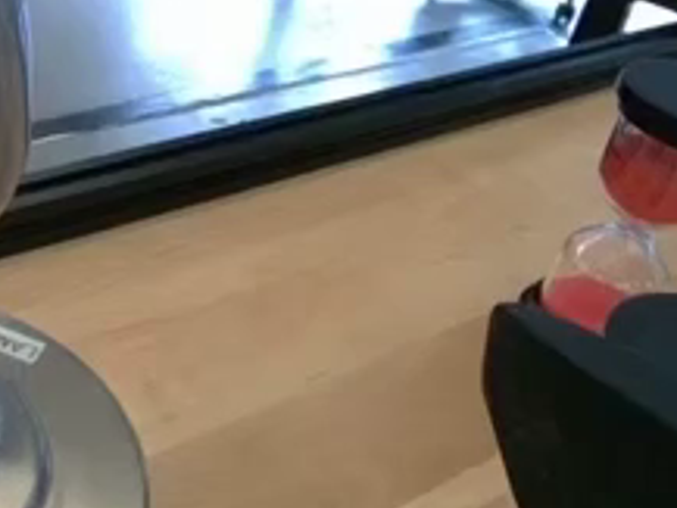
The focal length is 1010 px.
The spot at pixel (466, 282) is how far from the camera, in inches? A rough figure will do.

The camera is 16 in from the spot at pixel (466, 282).

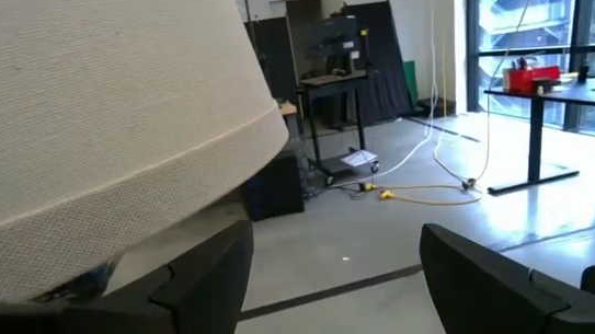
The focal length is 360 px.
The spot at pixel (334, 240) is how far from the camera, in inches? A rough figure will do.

The camera is 94 in from the spot at pixel (334, 240).

